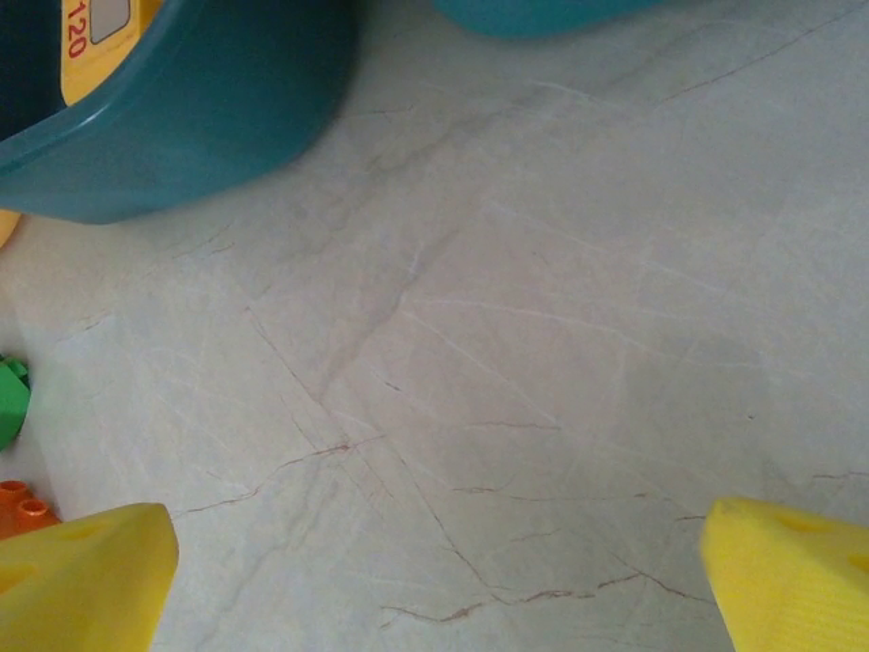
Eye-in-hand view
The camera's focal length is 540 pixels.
(1) sideways and vertical correction to aim the gripper at the teal bin at (231,84)? [inches]
Solution: 1.9 left, then 2.7 up
(2) If we only count the gripper's forward direction, how far is the teal bin at (231,84) from the fingertips? [inches] Number only.
Solution: 2.8
(3) Does reaching the orange lego at (25,512) mean moving the hand left or right?
Solution: left
(4) How far should I advance the hand so its fingertips are level with the orange lego at (25,512)? [inches] Number only.
Solution: 3.1
